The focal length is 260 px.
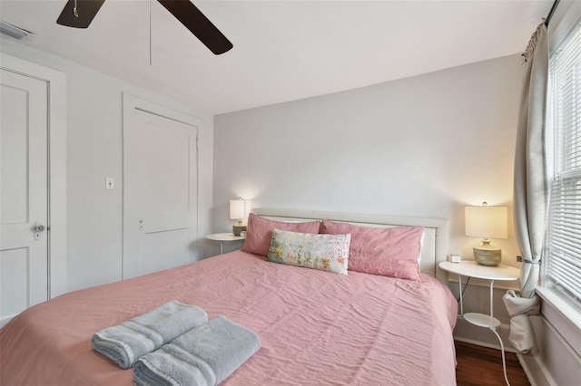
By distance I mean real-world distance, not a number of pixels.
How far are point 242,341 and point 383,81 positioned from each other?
8.29 ft

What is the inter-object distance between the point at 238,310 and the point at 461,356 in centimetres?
183

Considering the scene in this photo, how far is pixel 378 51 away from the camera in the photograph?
201 cm

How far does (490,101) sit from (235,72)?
2.22 m

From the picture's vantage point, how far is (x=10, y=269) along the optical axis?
6.50 feet

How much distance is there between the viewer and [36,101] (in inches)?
82.2

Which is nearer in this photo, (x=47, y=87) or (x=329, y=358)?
(x=329, y=358)

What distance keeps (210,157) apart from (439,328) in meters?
3.29

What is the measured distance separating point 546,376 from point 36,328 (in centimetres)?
271

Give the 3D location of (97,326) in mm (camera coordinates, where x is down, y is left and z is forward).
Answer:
(600, 865, 1158)

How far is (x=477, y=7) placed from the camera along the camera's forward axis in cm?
156

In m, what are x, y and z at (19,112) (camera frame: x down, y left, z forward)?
(-0.63, 2.12, 2.02)

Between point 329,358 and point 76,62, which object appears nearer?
point 329,358

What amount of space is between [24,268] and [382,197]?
3.12 metres

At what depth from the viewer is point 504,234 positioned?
1.89 m

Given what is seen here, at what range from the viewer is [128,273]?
8.89 ft

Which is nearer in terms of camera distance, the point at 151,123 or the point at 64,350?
the point at 64,350

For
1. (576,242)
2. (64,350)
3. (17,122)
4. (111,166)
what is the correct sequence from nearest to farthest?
(64,350) → (576,242) → (17,122) → (111,166)

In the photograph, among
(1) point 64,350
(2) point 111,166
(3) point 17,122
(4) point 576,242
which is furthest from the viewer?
(2) point 111,166

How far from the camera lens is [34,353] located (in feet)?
3.40

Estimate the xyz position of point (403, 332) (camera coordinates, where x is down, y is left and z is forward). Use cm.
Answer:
(64, -52, 119)

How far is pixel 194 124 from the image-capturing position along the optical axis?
11.3 feet

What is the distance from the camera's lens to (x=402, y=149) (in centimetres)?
248
